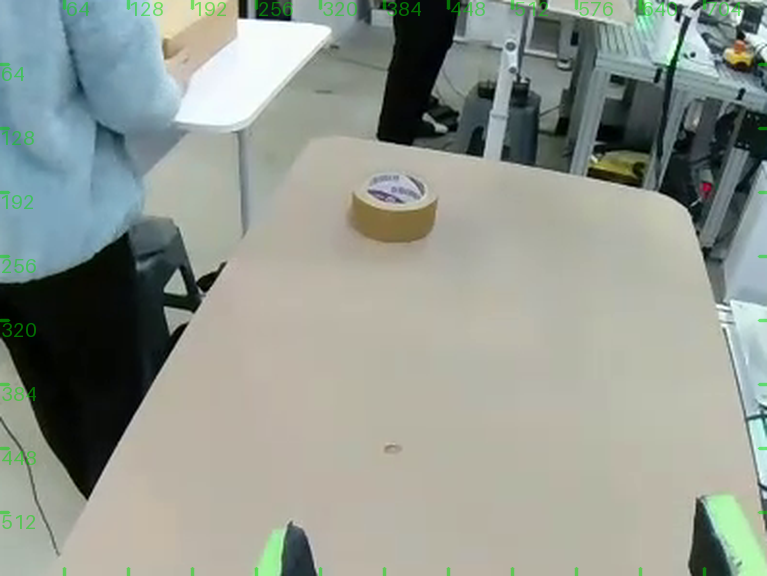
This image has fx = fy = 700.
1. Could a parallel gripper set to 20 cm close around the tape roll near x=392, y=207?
Yes.
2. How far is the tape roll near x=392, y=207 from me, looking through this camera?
Looks like 83.6 cm.
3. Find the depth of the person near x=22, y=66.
The person near x=22, y=66 sits about 63.6 cm away.
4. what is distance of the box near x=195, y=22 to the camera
The depth is 120.1 cm.
